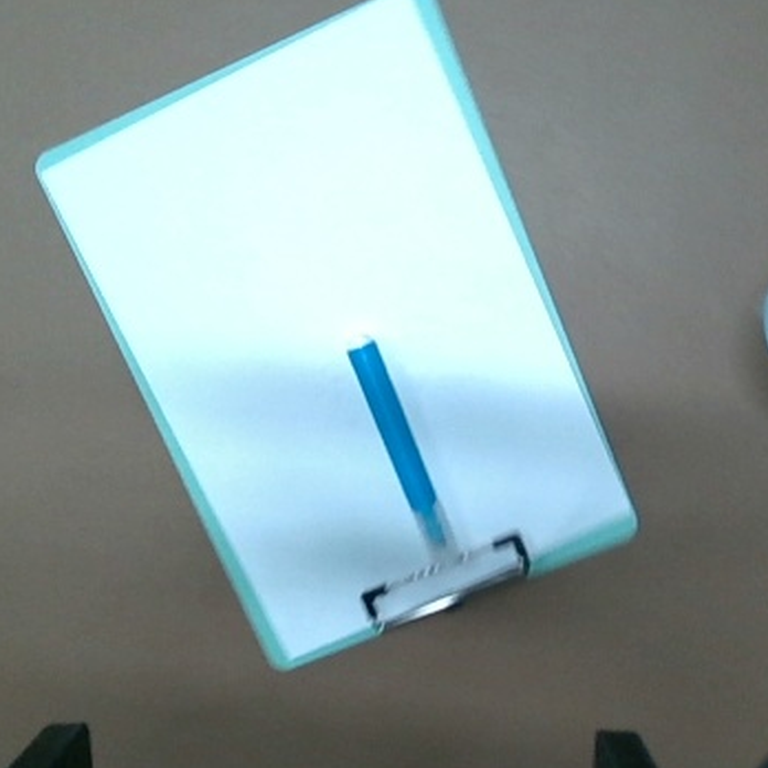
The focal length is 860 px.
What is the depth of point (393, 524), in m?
0.472
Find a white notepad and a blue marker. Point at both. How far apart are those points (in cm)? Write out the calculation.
White notepad: pixel (310, 199), depth ≈ 44.1 cm
Blue marker: pixel (369, 369), depth ≈ 44.7 cm
Offset across the image ≈ 9.3 cm
Depth offset = 44.7 - 44.1 = 0.6 cm
Distance = sqrt(offset across the image^2 + depth offset^2) = sqrt(9.3^2 + 0.6^2) = 9.3 cm
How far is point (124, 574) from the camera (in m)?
0.485
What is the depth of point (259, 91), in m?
0.432
